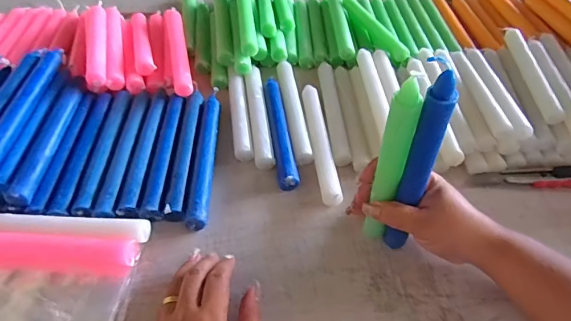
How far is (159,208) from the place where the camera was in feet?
1.472

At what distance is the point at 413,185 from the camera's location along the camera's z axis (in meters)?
0.364

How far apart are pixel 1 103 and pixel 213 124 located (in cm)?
23.7

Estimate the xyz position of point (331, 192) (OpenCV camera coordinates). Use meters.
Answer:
(0.049, 0.034, 0.453)

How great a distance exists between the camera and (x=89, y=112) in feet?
1.848

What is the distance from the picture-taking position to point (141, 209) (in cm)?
45.4

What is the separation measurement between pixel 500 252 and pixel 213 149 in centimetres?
32.1

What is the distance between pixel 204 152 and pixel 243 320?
0.206m

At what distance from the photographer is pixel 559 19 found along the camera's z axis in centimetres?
61.2

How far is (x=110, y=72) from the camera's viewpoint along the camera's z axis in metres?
0.582

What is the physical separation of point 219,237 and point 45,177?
20.2 cm

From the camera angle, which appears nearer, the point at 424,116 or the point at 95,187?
the point at 424,116

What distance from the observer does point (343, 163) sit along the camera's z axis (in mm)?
496

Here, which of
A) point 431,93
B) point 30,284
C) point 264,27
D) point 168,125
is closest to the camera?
point 431,93

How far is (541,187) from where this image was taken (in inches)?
18.31

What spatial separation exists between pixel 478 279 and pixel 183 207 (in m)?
0.300

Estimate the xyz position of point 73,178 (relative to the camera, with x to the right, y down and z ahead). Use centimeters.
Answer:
(-22.7, 1.9, 48.6)

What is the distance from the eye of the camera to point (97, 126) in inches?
21.42

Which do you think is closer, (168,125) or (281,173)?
(281,173)

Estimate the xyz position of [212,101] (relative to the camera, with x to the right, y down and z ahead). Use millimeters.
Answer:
(-95, -78, 573)

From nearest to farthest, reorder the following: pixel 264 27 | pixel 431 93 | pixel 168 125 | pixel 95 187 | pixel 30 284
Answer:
pixel 431 93 → pixel 30 284 → pixel 95 187 → pixel 168 125 → pixel 264 27

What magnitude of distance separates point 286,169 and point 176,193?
119 millimetres

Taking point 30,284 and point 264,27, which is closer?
point 30,284
